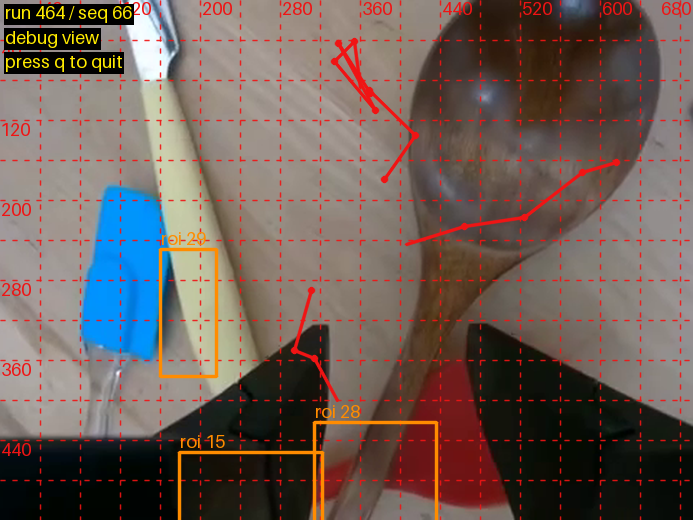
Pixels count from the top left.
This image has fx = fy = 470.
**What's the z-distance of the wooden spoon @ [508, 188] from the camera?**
The estimated depth of the wooden spoon @ [508, 188] from the camera is 4.7 inches.

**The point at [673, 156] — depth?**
The point at [673, 156] lies at roughly 4.9 inches from the camera.

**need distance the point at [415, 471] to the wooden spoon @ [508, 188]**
The segment joining the point at [415, 471] and the wooden spoon @ [508, 188] has a length of 3.6 inches.

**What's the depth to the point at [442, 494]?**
The depth of the point at [442, 494] is 5.7 inches.

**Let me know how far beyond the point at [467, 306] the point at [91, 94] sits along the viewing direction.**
Compared with the point at [467, 306], the point at [91, 94] is farther from the lens by 1.3 inches.

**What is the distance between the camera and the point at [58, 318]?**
Looking through the camera, the point at [58, 318] is about 7.4 inches away.

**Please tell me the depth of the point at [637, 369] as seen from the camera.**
Measured from the camera, the point at [637, 369] is 5.3 inches away.

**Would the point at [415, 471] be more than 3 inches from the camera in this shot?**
yes

